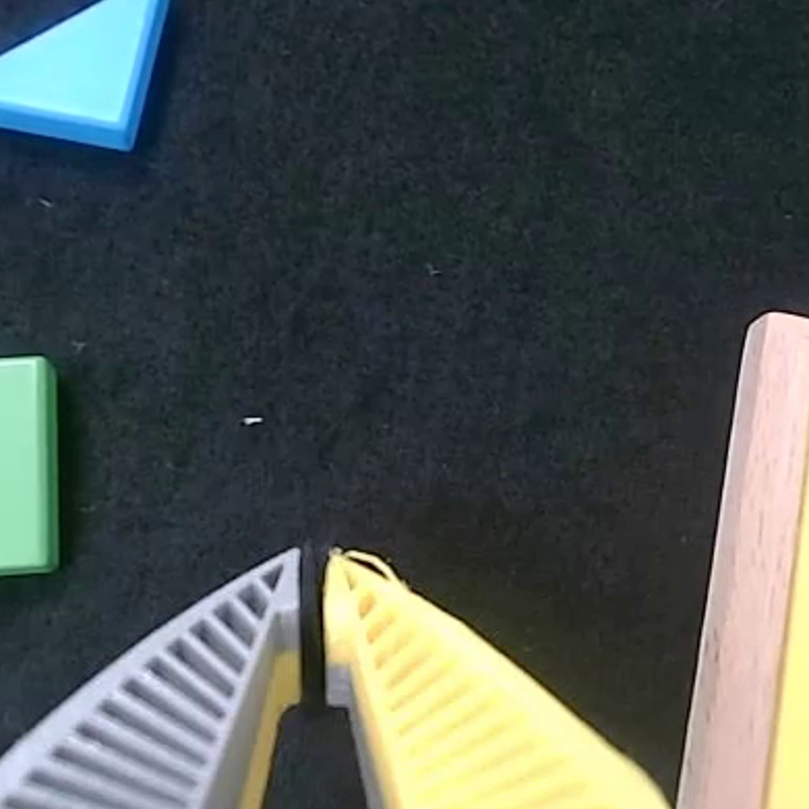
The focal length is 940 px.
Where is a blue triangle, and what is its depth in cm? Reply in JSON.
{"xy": [73, 83], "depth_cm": 17.1}
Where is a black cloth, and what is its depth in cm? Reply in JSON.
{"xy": [454, 214], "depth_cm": 17.6}
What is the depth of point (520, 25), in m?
0.186
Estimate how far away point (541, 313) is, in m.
0.172
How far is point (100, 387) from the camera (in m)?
0.164
